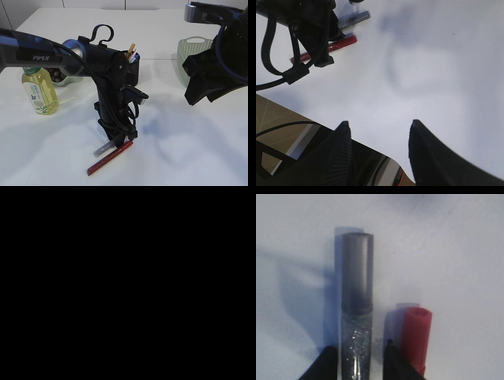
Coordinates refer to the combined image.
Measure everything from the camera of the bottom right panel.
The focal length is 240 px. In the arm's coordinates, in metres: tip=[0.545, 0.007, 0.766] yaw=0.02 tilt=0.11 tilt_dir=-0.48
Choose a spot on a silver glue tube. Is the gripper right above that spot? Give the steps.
Silver glue tube: pixel (356, 309)
Going straight down, the gripper lands at: (360, 363)
Error right in the picture ≈ -0.003 m
Error up in the picture ≈ 0.035 m
Picture right, in the arm's axes = (cos(yaw), sin(yaw)) = (cos(0.02), sin(0.02)) = (1.000, 0.020)
Picture up, in the arm's axes = (-sin(yaw), cos(yaw)) = (-0.020, 1.000)
Move = error right × picture right + error up × picture up = -0.003 × (1.000, 0.020) + 0.035 × (-0.020, 1.000) = (-0.004, 0.035) m
Target = tip + move = (0.545, 0.007) + (-0.004, 0.035) = (0.541, 0.042) m
Length of the move = √((-0.004)² + 0.035²) = 0.035 m
Lined up (within 0.02 m)? 0.035 ≥ 0.02, so no
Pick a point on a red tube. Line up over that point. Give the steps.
Red tube: pixel (415, 337)
Going straight down, the gripper lands at: (360, 363)
Error right in the picture ≈ 0.024 m
Error up in the picture ≈ 0.018 m
Picture right, in the arm's axes = (cos(yaw), sin(yaw)) = (cos(0.02), sin(0.02)) = (1.000, 0.020)
Picture up, in the arm's axes = (-sin(yaw), cos(yaw)) = (-0.020, 1.000)
Move = error right × picture right + error up × picture up = 0.024 × (1.000, 0.020) + 0.018 × (-0.020, 1.000) = (0.024, 0.018) m
Target = tip + move = (0.545, 0.007) + (0.024, 0.018) = (0.569, 0.025) m
Length of the move = √(0.024² + 0.018²) = 0.030 m
Lined up before moving (within 0.02 m)? 0.030 ≥ 0.02, so no
